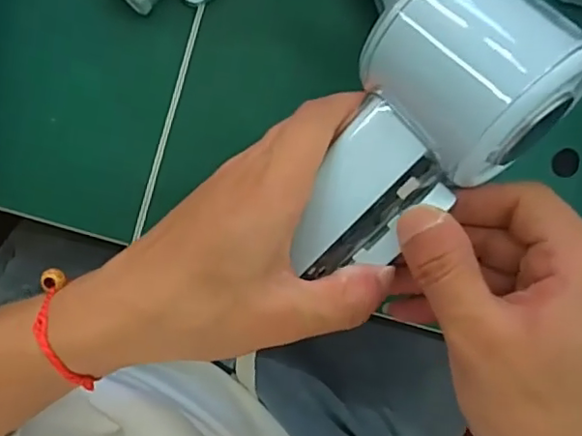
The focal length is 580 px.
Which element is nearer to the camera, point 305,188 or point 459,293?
point 459,293

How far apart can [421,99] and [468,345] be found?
83mm

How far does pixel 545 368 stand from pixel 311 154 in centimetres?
10.6

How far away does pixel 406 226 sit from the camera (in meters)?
0.21

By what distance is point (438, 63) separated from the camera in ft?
0.63

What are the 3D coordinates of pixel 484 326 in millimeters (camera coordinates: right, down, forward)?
(62, 36, 189)

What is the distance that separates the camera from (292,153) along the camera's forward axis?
0.21 m

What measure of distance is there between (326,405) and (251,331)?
0.20 metres

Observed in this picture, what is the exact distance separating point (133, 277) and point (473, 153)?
12.6cm

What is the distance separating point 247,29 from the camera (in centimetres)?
30.5

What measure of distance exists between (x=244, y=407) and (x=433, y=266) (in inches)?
8.05

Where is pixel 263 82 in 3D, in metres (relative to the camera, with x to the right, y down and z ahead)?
(-0.015, -0.071, 0.316)

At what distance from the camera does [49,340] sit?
208 millimetres

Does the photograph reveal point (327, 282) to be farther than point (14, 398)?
No

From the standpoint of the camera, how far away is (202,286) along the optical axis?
0.658 feet

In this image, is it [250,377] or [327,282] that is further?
[250,377]

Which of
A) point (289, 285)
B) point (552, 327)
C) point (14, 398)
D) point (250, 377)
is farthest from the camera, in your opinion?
point (250, 377)

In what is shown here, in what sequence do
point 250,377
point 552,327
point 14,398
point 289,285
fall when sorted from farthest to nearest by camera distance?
point 250,377 > point 14,398 > point 289,285 > point 552,327

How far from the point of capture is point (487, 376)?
189 mm

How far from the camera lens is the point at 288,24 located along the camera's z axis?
30.8cm

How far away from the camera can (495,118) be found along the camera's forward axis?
0.18 m

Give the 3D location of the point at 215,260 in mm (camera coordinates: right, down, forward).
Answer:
(-27, 15, 199)
